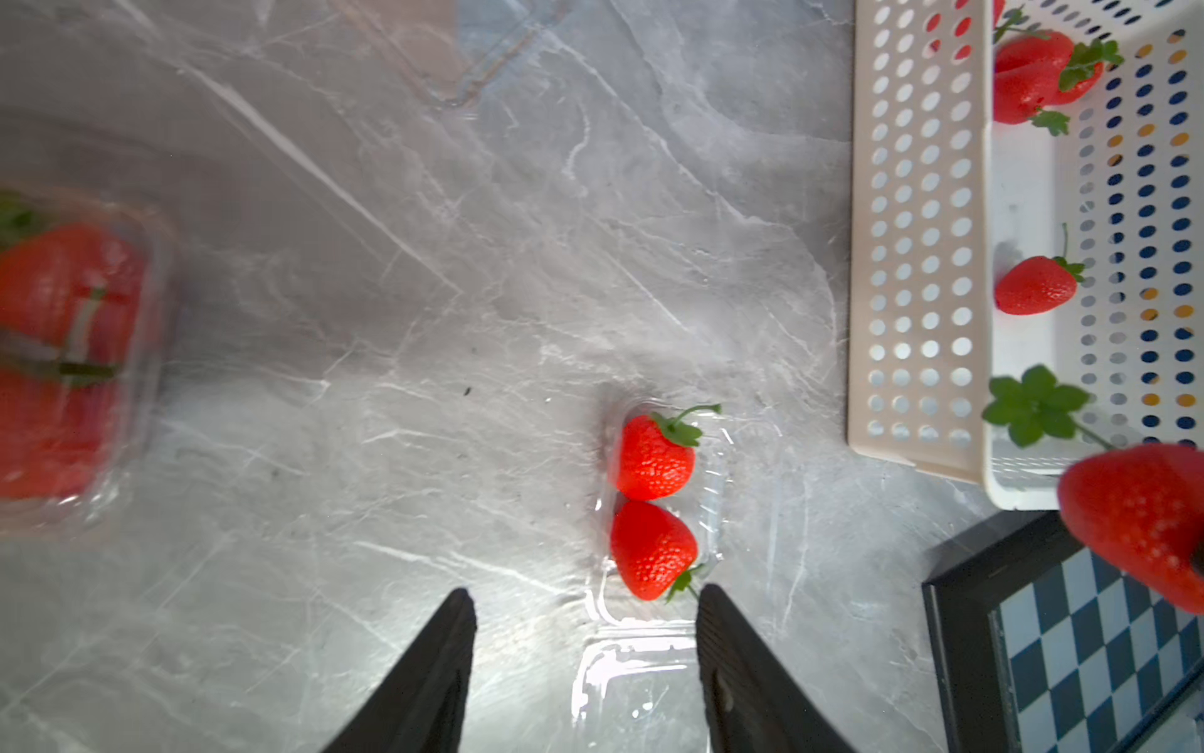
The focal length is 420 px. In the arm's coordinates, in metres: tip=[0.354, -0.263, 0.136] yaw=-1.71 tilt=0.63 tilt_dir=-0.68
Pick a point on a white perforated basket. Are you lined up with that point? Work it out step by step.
White perforated basket: at (967, 189)
Spot straight below the gripper: (506, 496)
Gap right in the picture ≈ 0.227 m
Gap up in the picture ≈ 0.145 m
Picture right, in the arm's axes = (cos(yaw), sin(yaw)) = (cos(-1.71), sin(-1.71)) = (-0.139, -0.990)
Picture up, in the arm's axes = (-sin(yaw), cos(yaw)) = (0.990, -0.139)
Move = gap right × picture right + gap up × picture up = 0.227 × (-0.139, -0.990) + 0.145 × (0.990, -0.139) = (0.112, -0.245) m
Target = tip + move = (0.354, -0.263) + (0.112, -0.245) = (0.466, -0.508) m
Distance to move = √(0.112² + (-0.245)²) = 0.269 m
Lined up (within 0.02 m)? 0.269 ≥ 0.02, so no
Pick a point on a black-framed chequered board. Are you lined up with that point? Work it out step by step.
Black-framed chequered board: at (1076, 670)
Spot straight below the gripper: (506, 496)
Gap right in the picture ≈ 0.390 m
Gap up in the picture ≈ -0.135 m
Picture right, in the arm's axes = (cos(yaw), sin(yaw)) = (cos(-1.71), sin(-1.71)) = (-0.139, -0.990)
Picture up, in the arm's axes = (-sin(yaw), cos(yaw)) = (0.990, -0.139)
Move = gap right × picture right + gap up × picture up = 0.390 × (-0.139, -0.990) + (-0.135) × (0.990, -0.139) = (-0.188, -0.367) m
Target = tip + move = (0.354, -0.263) + (-0.188, -0.367) = (0.166, -0.630) m
Distance to move = √((-0.188)² + (-0.367)²) = 0.412 m
Lined up (within 0.02 m)? 0.412 ≥ 0.02, so no
